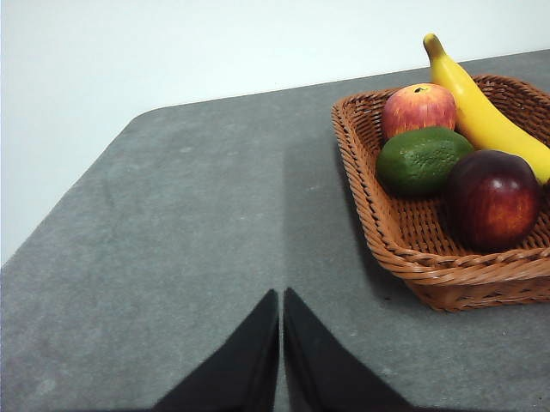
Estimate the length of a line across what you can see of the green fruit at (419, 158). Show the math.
Actual size ~ 6.9 cm
Opposite edges: (391, 192), (445, 128)
Apparent size = sqrt((445 - 391)**2 + (192 - 128)**2) = 84 px
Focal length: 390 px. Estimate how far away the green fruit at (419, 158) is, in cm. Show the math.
Depth = focal length * actual size / apparent size = 390 * 6.9 / 84 = 32.0 cm
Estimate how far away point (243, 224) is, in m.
0.366
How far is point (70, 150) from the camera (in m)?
0.752
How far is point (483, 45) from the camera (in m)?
0.671
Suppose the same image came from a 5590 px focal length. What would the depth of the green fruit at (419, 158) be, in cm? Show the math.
Depth = focal length * actual size / apparent size = 5590 * 6.9 / 84 = 459.2 cm
